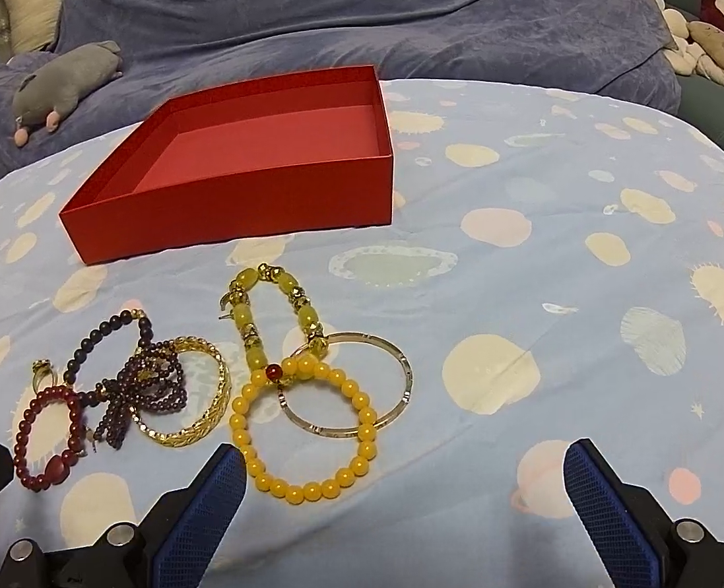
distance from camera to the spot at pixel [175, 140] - 42 centimetres
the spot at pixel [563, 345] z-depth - 19 centimetres
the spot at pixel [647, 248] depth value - 24 centimetres
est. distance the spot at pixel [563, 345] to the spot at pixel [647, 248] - 13 centimetres
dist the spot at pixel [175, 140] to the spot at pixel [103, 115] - 69 centimetres
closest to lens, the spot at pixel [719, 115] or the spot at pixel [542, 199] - the spot at pixel [542, 199]
